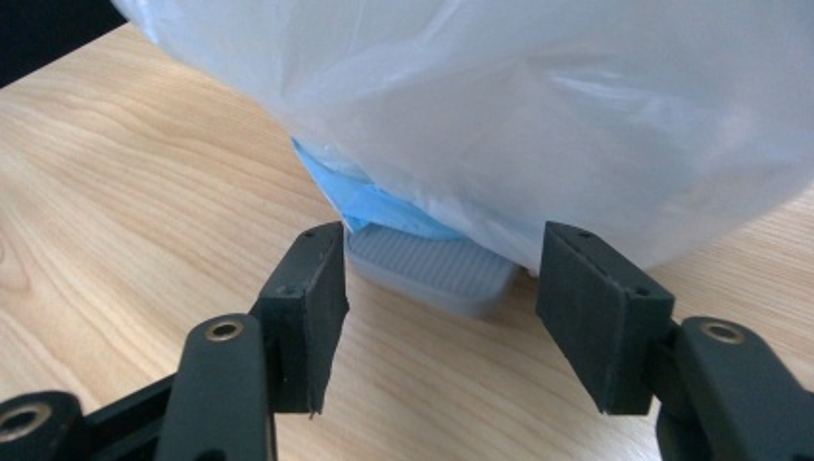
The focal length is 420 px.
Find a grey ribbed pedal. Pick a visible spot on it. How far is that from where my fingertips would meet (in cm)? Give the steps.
Where the fingertips would meet: pixel (439, 254), depth ≈ 11.2 cm
Grey ribbed pedal: pixel (448, 273), depth ≈ 15.2 cm
Forward = object depth − fingertip depth = 15.2 − 11.2 = 4.0 cm
Right of the fingertips ≈ 0.6 cm
Down from the fingertips ≈ 0.9 cm
Total distance = √(forward² + right² + down²) = √(4.0² + 0.6² + 0.9²) = 4.1 cm
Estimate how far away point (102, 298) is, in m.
0.209
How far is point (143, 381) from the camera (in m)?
0.176
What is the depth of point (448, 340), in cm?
16.7
